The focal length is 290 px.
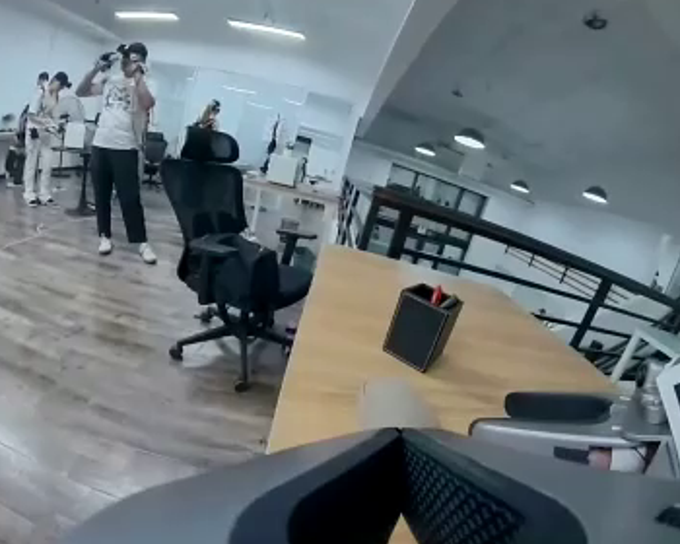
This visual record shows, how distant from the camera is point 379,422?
277 millimetres

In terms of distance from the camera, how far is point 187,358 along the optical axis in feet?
4.705

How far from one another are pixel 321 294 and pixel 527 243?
1.175 meters

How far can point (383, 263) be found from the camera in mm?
1100

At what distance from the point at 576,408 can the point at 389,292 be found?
0.624m

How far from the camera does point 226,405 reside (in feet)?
3.996

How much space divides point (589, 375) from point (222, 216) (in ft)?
5.634

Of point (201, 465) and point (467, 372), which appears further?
point (201, 465)

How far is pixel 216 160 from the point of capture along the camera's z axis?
1.529m

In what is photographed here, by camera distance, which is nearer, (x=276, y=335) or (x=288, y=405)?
(x=288, y=405)

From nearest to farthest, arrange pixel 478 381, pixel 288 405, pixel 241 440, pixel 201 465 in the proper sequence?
1. pixel 288 405
2. pixel 478 381
3. pixel 201 465
4. pixel 241 440

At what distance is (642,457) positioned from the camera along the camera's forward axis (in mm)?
93

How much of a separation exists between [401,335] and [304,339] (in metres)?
0.161

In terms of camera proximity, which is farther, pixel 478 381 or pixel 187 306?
pixel 187 306

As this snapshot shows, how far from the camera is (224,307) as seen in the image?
125.7cm

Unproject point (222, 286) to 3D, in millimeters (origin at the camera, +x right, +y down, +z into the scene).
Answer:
(-485, 58, 1205)

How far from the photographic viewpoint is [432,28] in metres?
1.568

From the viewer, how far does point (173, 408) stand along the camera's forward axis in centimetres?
112.0

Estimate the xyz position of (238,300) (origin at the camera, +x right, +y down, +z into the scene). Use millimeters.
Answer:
(-412, 111, 1183)

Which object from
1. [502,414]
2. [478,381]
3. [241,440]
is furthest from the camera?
[241,440]

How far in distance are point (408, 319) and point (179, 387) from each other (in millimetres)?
1233

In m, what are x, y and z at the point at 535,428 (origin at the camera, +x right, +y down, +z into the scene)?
(0.120, 0.102, 0.144)

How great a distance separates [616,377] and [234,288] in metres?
2.420
